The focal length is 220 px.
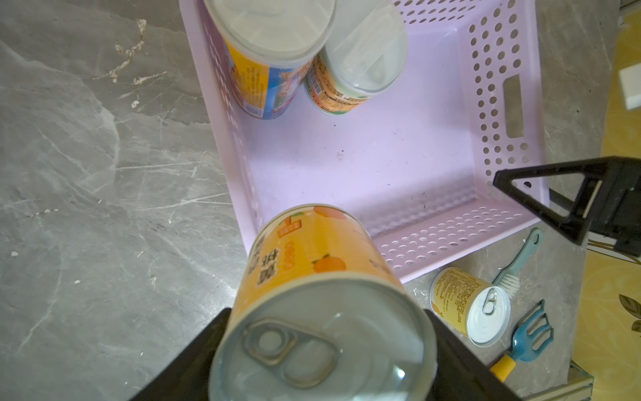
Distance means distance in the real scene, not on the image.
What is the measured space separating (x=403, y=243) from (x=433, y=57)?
0.233 metres

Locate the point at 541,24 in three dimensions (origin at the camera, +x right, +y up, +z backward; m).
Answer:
(0.356, 0.265, -0.349)

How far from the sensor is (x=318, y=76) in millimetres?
206

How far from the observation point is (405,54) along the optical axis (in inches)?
7.61

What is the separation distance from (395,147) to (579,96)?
39.4 cm

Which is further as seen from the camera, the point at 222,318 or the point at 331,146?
the point at 331,146

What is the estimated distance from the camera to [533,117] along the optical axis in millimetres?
251

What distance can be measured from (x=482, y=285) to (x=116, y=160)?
1.415 ft

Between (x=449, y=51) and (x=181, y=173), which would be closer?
(x=181, y=173)

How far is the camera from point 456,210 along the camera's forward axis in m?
0.324

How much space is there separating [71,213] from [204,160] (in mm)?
121

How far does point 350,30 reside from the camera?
17.1cm

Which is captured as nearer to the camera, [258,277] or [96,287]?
[258,277]

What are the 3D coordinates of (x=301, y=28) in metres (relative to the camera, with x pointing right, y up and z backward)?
(-0.009, 0.081, -0.111)

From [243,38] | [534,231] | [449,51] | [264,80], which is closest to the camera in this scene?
[243,38]

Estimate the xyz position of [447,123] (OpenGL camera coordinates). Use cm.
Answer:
(17.8, 10.2, -31.1)

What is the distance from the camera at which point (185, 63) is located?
219mm

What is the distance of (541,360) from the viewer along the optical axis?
0.432 m

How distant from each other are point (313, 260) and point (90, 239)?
0.262m

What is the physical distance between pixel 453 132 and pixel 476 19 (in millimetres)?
129

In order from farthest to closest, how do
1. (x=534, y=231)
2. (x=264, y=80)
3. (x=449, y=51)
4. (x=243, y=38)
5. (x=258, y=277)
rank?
(x=534, y=231) → (x=449, y=51) → (x=264, y=80) → (x=243, y=38) → (x=258, y=277)

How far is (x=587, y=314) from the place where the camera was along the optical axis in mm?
493

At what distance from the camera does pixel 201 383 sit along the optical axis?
2.51 inches
